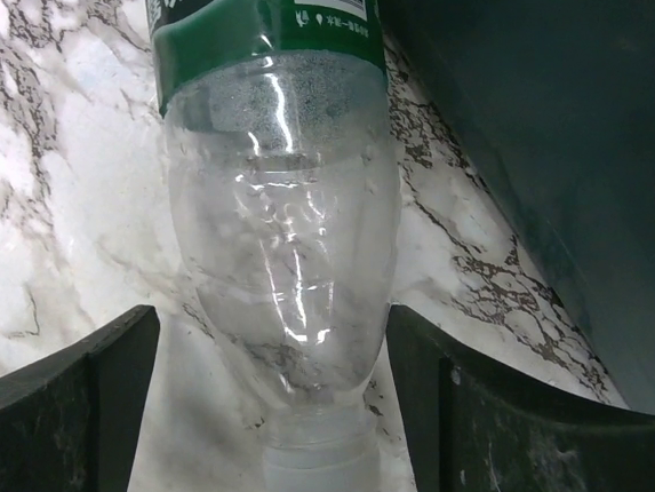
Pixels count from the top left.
Figure out whether the spot at (90, 467) or the spot at (87, 195) is nearer the camera. Reply in plain English. Closer: the spot at (90, 467)
Determine the distance from the spot at (188, 33) to the spot at (90, 467). Give it in mm. Reply in plain English. That's roughly 96 mm.
does the spot at (120, 175) exceed 360 mm in distance from the camera
Reply YES or NO. NO
If I'm looking through this camera, how far away is the spot at (156, 324) in mm? Reply in plain English. 147 mm.
distance camera the spot at (238, 208)
Give it in mm. Reply in plain English. The spot at (238, 208) sits about 113 mm away.
Give the 3D distance separating the spot at (156, 324) and the spot at (120, 175). Give it in mm. Reply in plain English. Approximately 54 mm.
